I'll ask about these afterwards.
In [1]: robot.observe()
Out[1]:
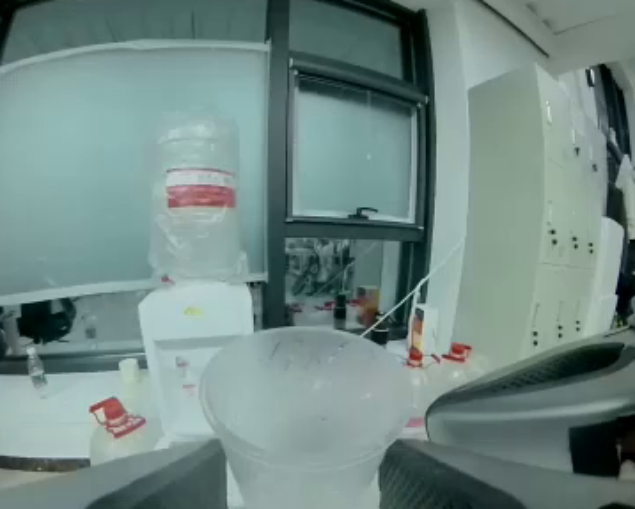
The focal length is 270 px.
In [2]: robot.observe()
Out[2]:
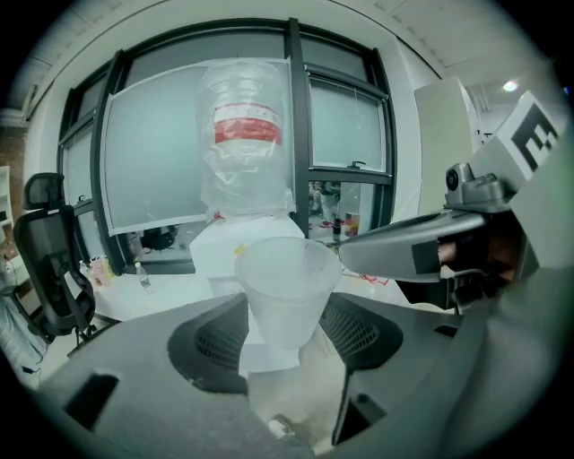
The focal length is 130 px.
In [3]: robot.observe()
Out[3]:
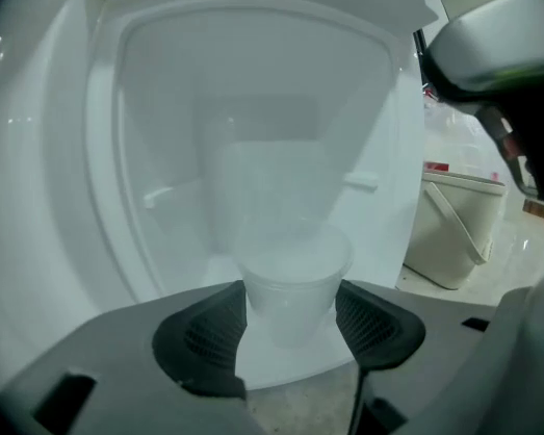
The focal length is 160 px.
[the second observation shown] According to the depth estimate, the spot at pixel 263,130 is 1.0 feet from the camera.
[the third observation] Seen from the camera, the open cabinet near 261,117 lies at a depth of 0.7 feet.
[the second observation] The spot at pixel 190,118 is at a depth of 2.1 feet.
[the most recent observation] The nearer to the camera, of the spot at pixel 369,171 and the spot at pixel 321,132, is the spot at pixel 369,171.
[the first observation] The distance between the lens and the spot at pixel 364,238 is 4.8 feet.
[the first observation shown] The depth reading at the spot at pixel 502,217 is 3.7 feet.
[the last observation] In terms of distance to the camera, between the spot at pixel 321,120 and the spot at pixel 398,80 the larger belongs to the spot at pixel 321,120.
